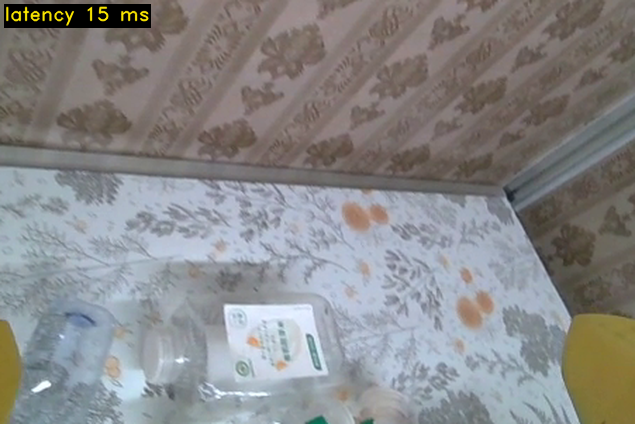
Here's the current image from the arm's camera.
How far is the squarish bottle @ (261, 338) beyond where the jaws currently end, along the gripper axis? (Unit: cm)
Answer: 25.4 cm
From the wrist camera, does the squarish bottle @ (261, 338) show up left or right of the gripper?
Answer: left
